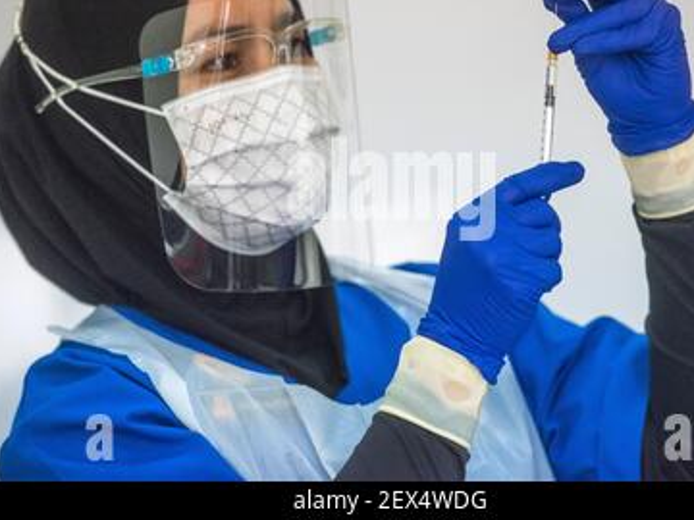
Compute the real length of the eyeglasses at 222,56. 182 mm.
